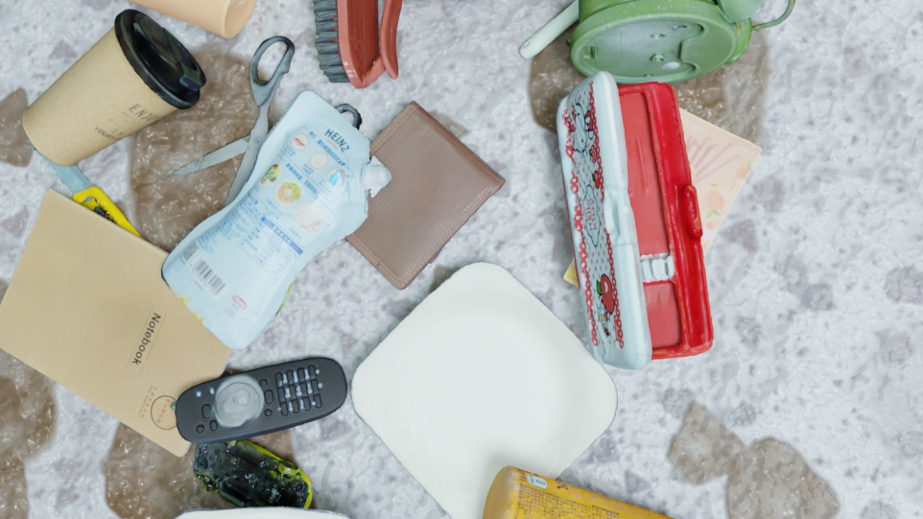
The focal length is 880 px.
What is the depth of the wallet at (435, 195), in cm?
70.1
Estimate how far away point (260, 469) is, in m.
0.684
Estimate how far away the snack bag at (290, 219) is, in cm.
68.6
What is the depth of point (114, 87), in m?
0.678
